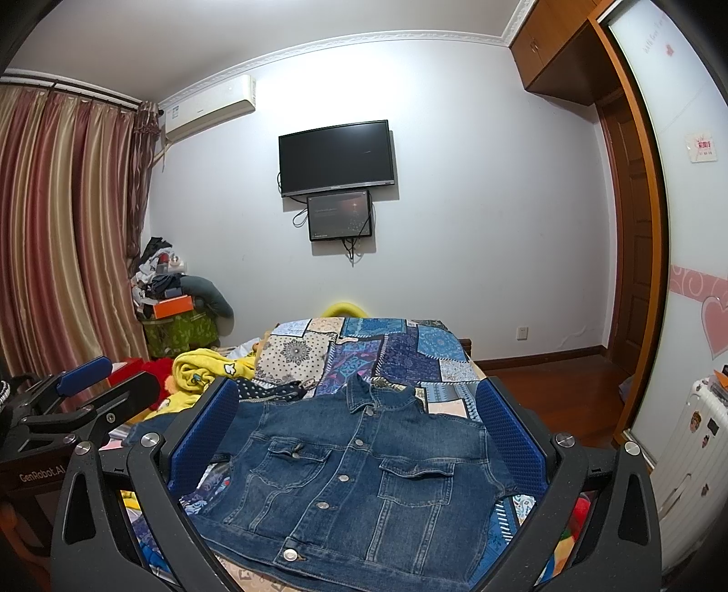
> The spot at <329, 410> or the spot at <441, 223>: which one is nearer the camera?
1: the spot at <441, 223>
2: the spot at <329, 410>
2: the spot at <329, 410>
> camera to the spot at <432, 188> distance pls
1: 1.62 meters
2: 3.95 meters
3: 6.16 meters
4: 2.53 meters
1: 1.62 meters
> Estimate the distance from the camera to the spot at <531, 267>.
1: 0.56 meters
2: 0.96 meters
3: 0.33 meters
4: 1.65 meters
4: 1.65 meters
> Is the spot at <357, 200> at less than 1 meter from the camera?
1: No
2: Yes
1: No
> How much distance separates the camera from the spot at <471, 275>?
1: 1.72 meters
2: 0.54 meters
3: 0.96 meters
1: 1.72 meters
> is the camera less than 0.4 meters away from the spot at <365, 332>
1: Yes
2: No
2: No
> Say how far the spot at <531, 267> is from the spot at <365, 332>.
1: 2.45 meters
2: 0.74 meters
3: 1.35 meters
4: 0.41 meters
3: 1.35 meters
